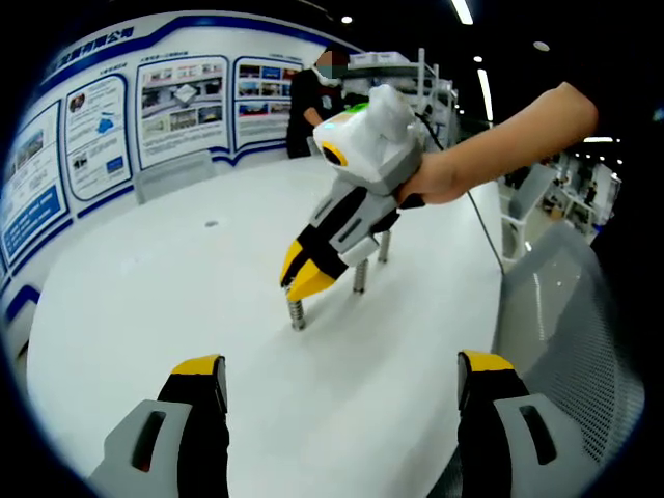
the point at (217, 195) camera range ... 68.0cm
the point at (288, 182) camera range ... 79.1cm
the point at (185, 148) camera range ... 154.6cm
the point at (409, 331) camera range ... 24.7cm
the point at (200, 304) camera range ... 26.5cm
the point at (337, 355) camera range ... 22.0cm
